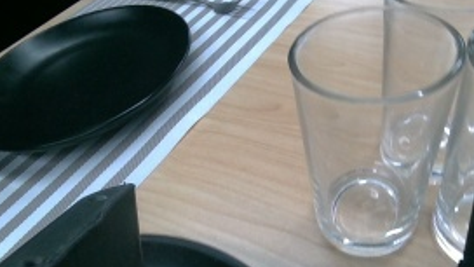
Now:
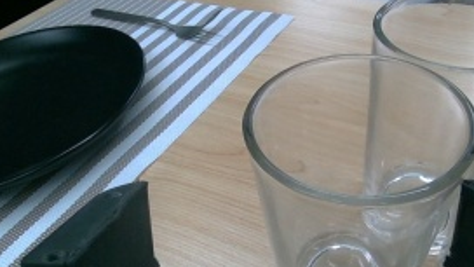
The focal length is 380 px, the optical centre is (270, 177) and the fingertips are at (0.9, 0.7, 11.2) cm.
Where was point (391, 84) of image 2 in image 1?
[400, 35]
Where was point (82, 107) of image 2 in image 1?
[138, 75]
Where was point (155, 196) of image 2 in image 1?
[204, 145]
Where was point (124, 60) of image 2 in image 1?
[171, 33]
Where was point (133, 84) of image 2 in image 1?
[180, 54]
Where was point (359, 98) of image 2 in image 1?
[377, 59]
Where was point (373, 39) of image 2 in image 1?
out of view
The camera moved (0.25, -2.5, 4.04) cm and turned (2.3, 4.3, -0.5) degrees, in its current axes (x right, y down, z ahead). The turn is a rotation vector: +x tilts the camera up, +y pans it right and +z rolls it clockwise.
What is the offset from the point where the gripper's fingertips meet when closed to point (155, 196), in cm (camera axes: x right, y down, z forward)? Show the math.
Same point in image 1: (204, 145)
Lens distortion: small
With the camera's turn undone = (204, 145) rotated by (-2.3, -4.3, 0.5) degrees = (175, 159)
Disparity in y = 159 - 196 = -37 px
Pixels from centre = 159 - 177 = -18 px
Depth = (focal length * move down - pixels from centre * move ahead) / disparity = (380 * (-2.5) - (-18) * 4.04) / (-37) = (-950 - (-72.72)) / (-37) = -877.28 / (-37) = 23.7 cm
Right of the camera = (x - centre x) * depth / focal length = (155 - 270) * 23.7 / 380 = -7.2 cm
Down from the camera = (y - centre y) * depth / focal length = (196 - 177) * 23.7 / 380 = 1.2 cm
From the fingertips = (right, down, depth) - fingertips = (-7.2, 1.2, 23.7) - (0.9, 0.7, 11.2) = (-8.1, 0.5, 12.5) cm
Between the fingers? no
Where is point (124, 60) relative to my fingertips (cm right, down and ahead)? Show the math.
Same point in image 1: (171, 33)
Lens distortion: small
With the camera's turn undone = (171, 33) rotated by (-2.3, -4.3, 0.5) degrees = (143, 46)
Disparity in x = 143 - 124 = 19 px
Pixels from centre = 143 - 270 = -127 px
Depth = (focal length * move right - pixels from centre * move ahead) / disparity = (380 * 0.25 - (-127) * 4.04) / 19 = (95 - (-513.08)) / 19 = 608.08 / 19 = 32.0 cm
Right of the camera ~ -12.4 cm
Down from the camera ~ -10.0 cm
From the fingertips = (right, down, depth) - fingertips = (-12.4, -10.0, 32.0) - (0.9, 0.7, 11.2) = (-13.3, -10.7, 20.8) cm
Between the fingers? no
